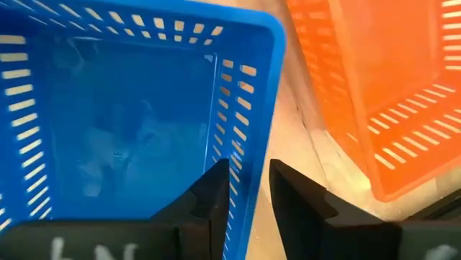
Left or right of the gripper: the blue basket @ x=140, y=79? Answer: left
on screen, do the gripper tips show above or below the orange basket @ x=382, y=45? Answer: below
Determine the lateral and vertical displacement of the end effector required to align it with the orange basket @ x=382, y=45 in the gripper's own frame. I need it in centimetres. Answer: right: 8.6 cm; up: 5.4 cm
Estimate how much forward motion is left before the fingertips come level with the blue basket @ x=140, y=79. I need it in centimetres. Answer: approx. 3.4 cm
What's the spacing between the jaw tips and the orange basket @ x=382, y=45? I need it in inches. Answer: approx. 4.7 in
